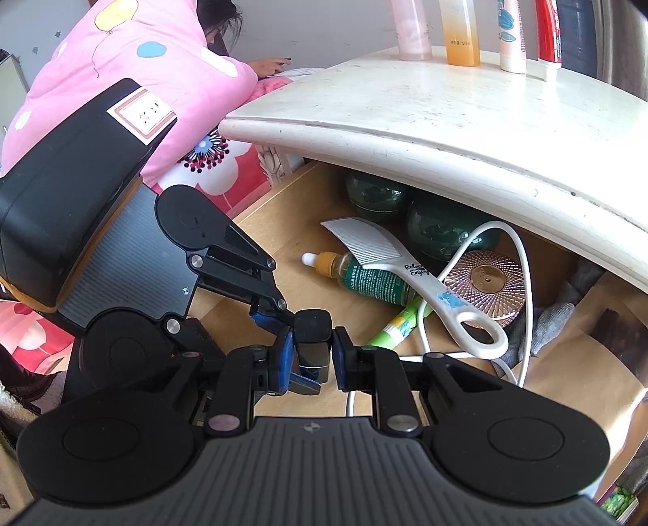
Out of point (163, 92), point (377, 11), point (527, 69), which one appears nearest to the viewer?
point (527, 69)

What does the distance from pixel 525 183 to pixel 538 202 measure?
0.012m

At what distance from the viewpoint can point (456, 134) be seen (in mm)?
148

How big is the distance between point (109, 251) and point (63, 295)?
0.097ft

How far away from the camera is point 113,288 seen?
10.5cm

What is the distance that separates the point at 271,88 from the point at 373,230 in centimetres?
60.6

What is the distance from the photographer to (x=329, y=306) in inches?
9.55

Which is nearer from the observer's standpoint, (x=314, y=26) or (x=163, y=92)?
(x=163, y=92)

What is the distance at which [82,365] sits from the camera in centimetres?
8.4

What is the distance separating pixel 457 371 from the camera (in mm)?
76

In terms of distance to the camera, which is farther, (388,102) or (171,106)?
(171,106)

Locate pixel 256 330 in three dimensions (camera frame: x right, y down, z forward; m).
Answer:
(-0.048, 0.054, 0.246)

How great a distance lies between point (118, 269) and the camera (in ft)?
0.359

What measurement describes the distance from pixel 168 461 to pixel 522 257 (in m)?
0.178

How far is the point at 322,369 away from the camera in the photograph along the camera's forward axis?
0.155 m

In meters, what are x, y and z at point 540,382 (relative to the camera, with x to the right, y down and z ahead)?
(0.142, 0.074, 0.141)

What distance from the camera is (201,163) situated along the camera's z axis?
59.5cm

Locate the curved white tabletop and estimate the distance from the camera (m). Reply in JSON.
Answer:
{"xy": [445, 117], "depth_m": 0.166}
